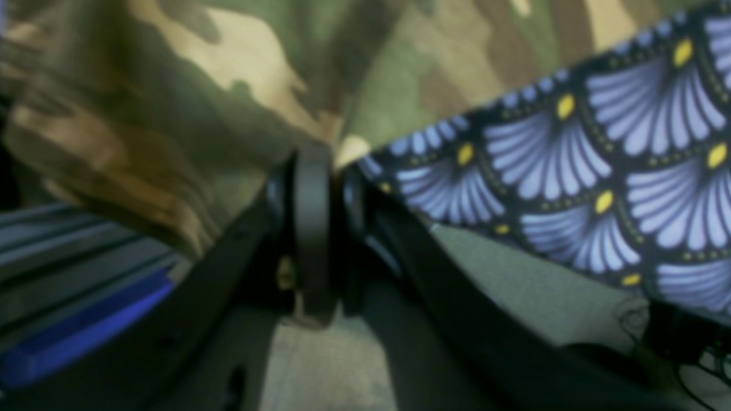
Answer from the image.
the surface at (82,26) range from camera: 11.5 centimeters.
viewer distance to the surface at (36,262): 20.6 centimeters.
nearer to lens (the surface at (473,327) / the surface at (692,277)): The surface at (473,327).
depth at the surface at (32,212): 23.8 centimeters.
